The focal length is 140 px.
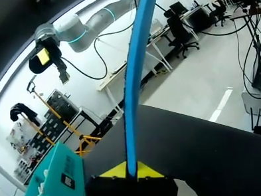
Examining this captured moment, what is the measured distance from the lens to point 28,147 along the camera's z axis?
2472 millimetres

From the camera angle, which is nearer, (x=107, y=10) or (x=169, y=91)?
(x=107, y=10)

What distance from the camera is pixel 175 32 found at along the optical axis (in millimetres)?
2730

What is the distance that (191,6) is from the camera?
3.423 m

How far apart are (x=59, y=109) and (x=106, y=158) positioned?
2368mm

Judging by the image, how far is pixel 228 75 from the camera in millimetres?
1484

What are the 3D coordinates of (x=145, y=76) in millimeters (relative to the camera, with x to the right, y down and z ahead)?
(385, -541, 3510)

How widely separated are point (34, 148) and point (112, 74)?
2.334 meters

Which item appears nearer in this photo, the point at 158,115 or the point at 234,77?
the point at 158,115

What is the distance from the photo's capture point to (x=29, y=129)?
2.503 m

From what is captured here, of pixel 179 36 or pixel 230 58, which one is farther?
pixel 179 36

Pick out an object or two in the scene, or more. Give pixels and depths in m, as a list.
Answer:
- insole (137, 76): 0.081 m

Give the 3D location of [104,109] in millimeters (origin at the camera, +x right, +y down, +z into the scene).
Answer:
(-593, 268, 3167)

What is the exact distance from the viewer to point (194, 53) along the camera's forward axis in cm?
275.7

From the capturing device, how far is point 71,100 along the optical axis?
9.440ft

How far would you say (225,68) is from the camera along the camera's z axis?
5.310 ft

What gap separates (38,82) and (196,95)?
3.033m

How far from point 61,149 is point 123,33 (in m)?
3.202
